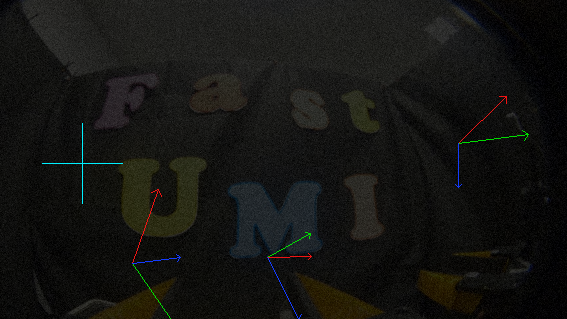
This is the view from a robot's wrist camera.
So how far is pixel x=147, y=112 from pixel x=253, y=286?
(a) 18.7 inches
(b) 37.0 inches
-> (b) 37.0 inches
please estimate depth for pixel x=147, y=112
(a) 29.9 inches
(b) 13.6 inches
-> (a) 29.9 inches
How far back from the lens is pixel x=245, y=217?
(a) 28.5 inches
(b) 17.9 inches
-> (a) 28.5 inches
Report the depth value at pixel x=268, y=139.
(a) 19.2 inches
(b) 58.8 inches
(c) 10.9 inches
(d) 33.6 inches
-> (d) 33.6 inches
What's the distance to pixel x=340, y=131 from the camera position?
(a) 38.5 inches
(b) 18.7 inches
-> (a) 38.5 inches
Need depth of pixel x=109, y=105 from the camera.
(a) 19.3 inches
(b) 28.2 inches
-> (b) 28.2 inches
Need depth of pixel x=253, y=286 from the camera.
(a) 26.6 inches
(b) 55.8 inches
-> (a) 26.6 inches
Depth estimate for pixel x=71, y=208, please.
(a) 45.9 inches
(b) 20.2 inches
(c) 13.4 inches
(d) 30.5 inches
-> (b) 20.2 inches
